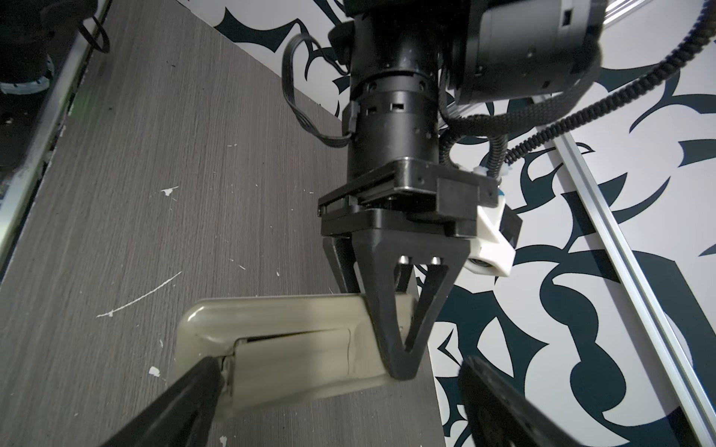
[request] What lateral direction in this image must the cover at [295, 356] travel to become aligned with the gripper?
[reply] Right
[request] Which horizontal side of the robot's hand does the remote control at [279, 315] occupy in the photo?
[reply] Left
